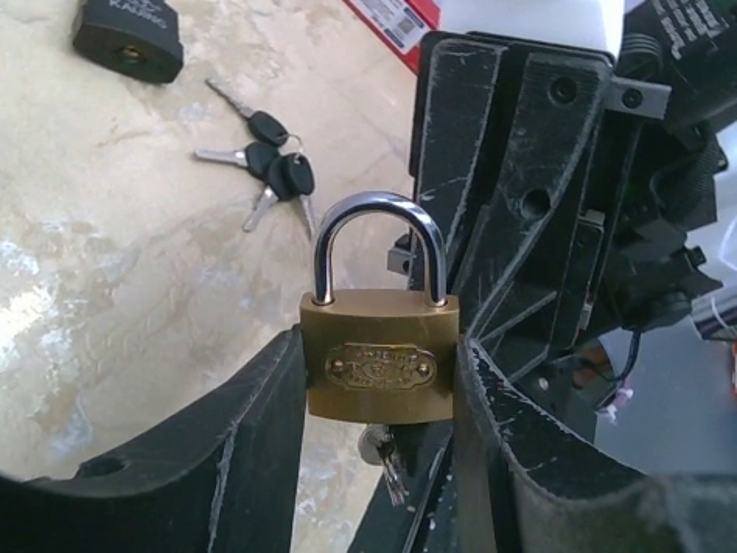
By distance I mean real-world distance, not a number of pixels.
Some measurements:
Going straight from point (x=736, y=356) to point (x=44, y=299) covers 0.812 metres.
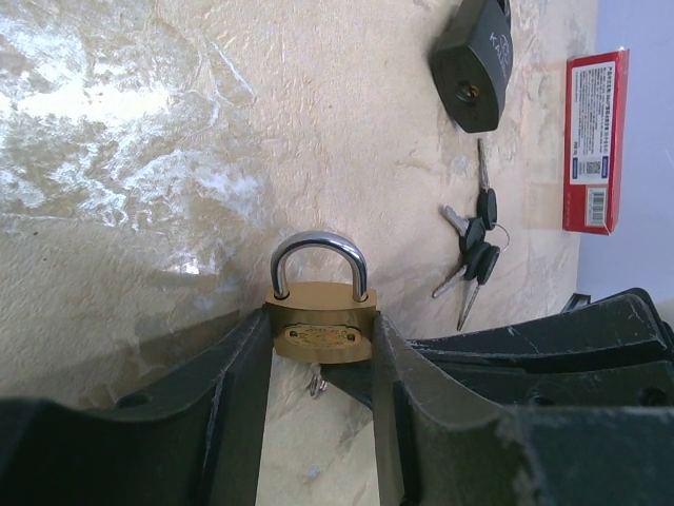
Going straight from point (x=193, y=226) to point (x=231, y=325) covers 0.037 metres.
